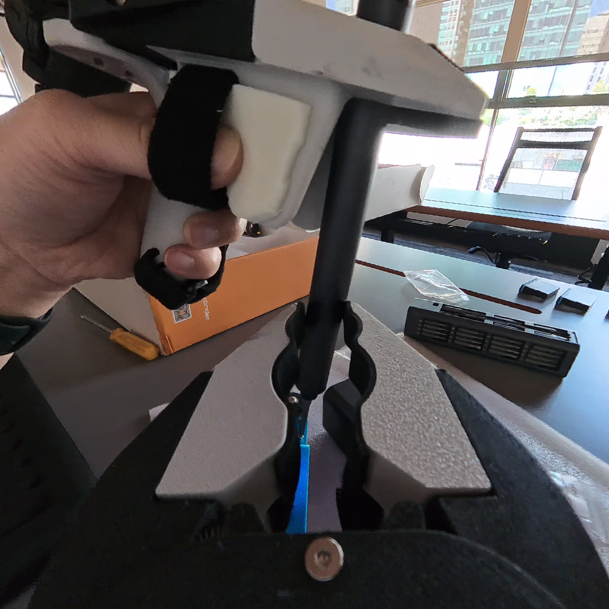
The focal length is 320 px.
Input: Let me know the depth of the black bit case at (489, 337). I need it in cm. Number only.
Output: 32.6
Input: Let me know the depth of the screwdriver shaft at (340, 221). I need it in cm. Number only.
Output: 12.1
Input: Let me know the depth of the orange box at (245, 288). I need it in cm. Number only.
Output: 39.6
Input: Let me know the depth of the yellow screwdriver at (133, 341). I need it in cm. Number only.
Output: 35.1
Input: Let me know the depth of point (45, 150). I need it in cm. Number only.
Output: 11.5
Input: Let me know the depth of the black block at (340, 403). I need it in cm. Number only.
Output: 21.5
